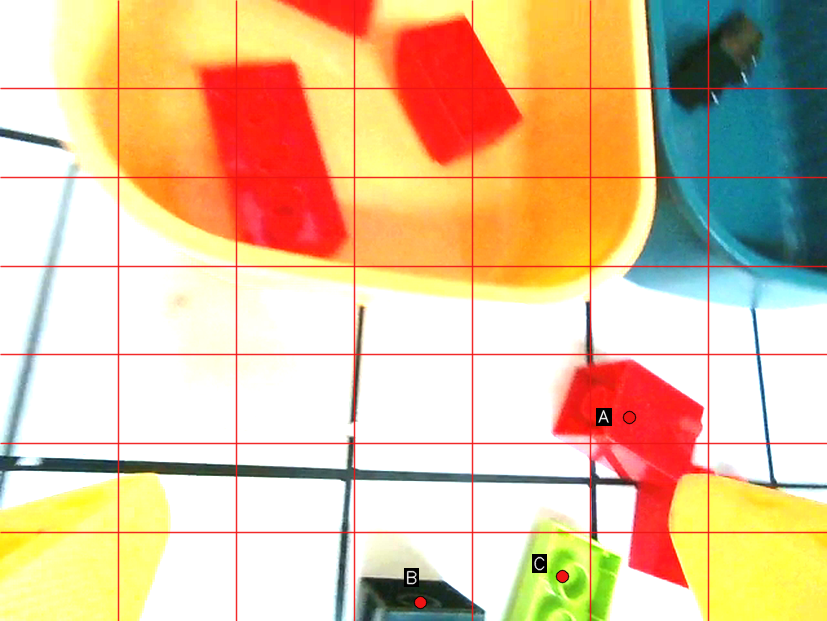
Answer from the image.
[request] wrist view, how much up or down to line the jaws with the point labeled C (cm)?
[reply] down 9.1 cm
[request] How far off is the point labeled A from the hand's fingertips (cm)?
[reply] 11.4 cm
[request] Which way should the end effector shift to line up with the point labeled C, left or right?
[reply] right
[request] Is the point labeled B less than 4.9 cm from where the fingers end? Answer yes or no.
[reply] no
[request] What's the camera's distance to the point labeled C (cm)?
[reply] 18.0 cm
